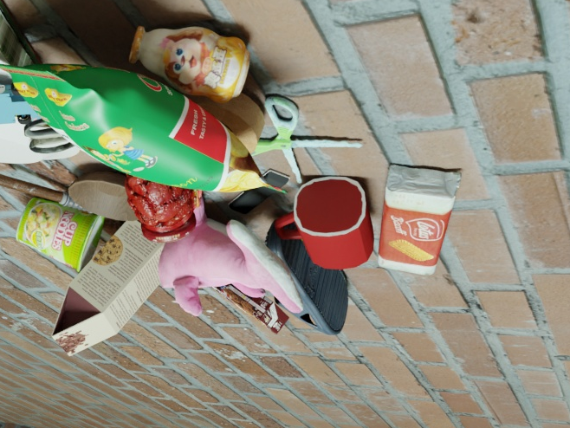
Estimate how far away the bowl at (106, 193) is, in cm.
107.9
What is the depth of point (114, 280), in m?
1.139
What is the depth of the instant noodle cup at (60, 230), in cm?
117.7
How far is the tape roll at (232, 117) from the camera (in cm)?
84.8
